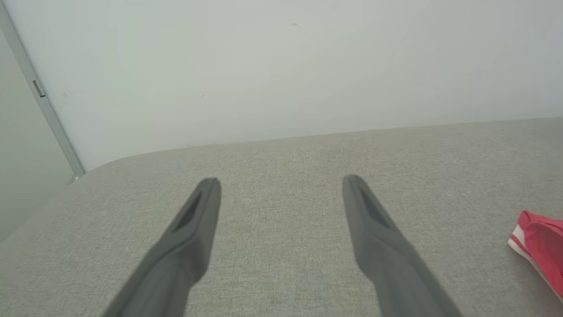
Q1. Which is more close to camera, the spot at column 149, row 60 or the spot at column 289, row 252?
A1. The spot at column 289, row 252

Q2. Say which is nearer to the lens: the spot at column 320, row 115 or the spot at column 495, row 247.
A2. The spot at column 495, row 247

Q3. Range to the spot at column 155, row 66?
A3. About 65.8 centimeters

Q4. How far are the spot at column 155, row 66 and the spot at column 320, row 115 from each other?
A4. About 36.0 centimeters

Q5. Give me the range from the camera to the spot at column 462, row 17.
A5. About 55.9 centimeters

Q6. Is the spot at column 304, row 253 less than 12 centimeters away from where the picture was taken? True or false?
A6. False

